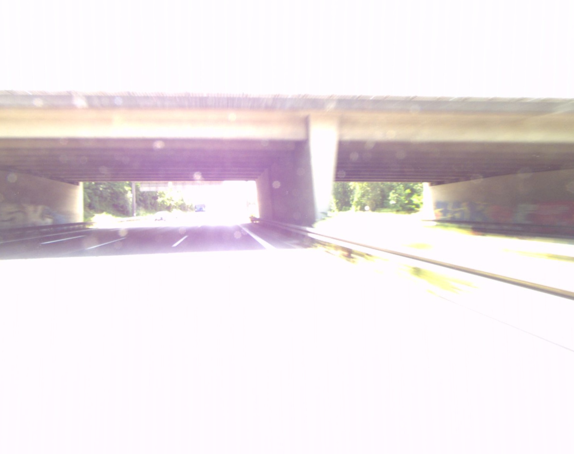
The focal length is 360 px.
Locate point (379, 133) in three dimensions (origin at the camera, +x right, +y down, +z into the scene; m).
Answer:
(4.18, -4.46, 17.90)

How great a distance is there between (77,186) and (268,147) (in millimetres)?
28004

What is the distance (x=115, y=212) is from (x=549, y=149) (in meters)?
54.8

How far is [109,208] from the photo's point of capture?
55.9 meters

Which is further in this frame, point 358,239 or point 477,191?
point 477,191

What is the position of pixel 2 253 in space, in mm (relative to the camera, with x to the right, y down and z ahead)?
(-12419, 1209, 13510)

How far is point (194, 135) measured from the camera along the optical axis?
15.6 metres

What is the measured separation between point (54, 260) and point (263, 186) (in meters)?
25.3

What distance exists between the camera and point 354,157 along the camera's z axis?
2366 centimetres

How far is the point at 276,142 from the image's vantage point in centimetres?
1953

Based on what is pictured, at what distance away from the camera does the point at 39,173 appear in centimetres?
2864

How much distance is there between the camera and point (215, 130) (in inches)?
626

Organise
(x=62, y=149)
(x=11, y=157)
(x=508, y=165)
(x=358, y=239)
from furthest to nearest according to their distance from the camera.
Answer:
(x=508, y=165) → (x=11, y=157) → (x=62, y=149) → (x=358, y=239)

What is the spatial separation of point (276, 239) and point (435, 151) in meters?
10.5

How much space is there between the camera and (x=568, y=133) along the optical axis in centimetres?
2036

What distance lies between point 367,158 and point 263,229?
29.5 ft

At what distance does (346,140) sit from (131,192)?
5545 centimetres

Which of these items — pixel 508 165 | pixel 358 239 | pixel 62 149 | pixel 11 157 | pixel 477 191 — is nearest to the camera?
pixel 358 239

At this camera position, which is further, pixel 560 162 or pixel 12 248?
pixel 560 162

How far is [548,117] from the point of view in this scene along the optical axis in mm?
18721

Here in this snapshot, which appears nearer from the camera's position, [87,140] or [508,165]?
[87,140]

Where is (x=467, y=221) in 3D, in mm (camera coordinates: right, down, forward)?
(16834, -623, 38471)

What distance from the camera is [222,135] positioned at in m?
16.0
